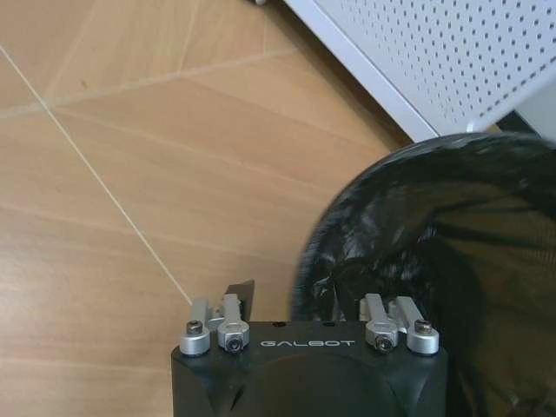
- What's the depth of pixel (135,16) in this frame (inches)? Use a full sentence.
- The estimated depth of pixel (135,16) from the camera is 21.8 inches.
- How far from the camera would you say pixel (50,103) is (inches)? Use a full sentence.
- Relative to the camera, pixel (50,103) sits at a depth of 16.6 inches.
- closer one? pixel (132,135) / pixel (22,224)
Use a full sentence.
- Between pixel (22,224) and pixel (132,135), the nearer to the camera turns out to be pixel (22,224).
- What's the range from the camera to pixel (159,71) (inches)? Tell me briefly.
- By my estimate, pixel (159,71) is 20.6 inches from the camera.
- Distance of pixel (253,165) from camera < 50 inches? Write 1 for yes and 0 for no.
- 1
